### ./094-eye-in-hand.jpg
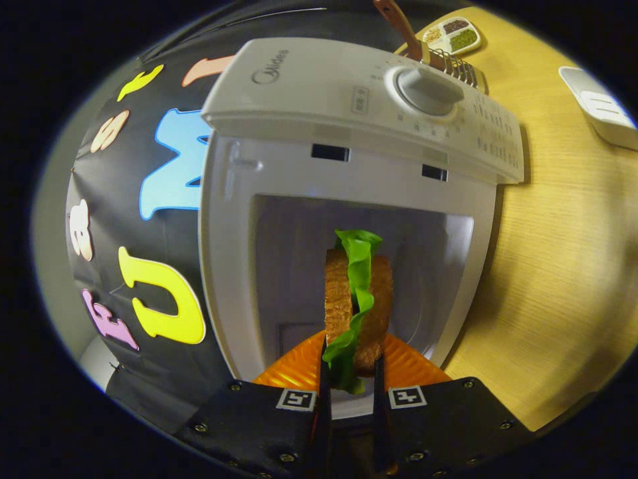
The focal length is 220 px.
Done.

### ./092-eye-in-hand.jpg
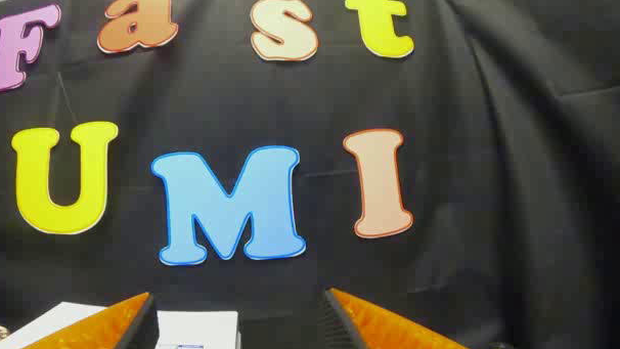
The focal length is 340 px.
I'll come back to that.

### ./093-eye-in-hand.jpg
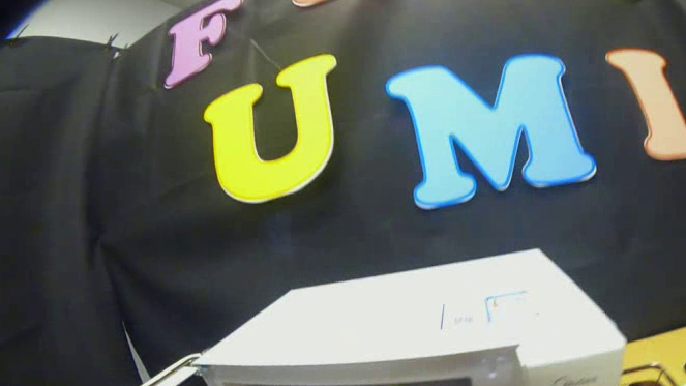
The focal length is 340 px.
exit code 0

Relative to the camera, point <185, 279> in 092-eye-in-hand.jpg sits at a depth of 26 inches.
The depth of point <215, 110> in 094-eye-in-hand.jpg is 3 inches.
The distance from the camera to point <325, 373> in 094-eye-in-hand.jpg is 3 inches.
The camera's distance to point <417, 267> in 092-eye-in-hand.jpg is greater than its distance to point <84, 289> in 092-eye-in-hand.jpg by 9 inches.
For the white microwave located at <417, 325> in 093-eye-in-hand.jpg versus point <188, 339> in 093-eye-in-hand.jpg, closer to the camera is the white microwave located at <417, 325> in 093-eye-in-hand.jpg.
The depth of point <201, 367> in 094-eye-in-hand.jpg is 18 inches.
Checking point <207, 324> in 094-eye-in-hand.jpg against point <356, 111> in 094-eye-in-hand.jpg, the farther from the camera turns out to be point <207, 324> in 094-eye-in-hand.jpg.
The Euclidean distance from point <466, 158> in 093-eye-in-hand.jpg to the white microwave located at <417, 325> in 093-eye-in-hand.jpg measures 14 inches.
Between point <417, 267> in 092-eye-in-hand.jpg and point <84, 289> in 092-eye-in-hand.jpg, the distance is 32 inches.
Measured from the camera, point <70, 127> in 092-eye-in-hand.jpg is 24 inches away.
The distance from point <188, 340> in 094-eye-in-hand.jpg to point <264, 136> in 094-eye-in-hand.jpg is 23 inches.
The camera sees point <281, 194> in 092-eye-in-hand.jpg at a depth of 29 inches.
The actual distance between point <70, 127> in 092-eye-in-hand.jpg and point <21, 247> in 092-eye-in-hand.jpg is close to 14 inches.
